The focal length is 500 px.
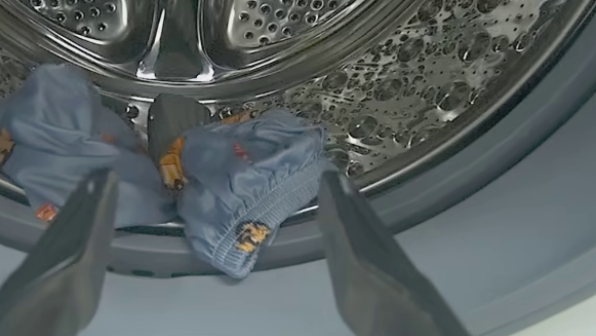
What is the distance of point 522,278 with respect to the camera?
0.185m

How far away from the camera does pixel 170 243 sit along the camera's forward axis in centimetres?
25.5

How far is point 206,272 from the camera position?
25.6cm

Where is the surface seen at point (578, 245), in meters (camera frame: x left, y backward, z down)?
(-0.089, -0.175, 0.024)

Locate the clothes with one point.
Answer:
(246, 182)

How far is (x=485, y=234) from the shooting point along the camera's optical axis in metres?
0.204

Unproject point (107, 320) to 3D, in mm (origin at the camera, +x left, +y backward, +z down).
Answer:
(89, -233, 72)

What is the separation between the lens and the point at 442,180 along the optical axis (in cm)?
23.2

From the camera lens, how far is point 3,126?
0.241 m

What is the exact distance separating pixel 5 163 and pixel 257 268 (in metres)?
0.137

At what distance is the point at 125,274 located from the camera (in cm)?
25.4

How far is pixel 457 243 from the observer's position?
0.213 metres
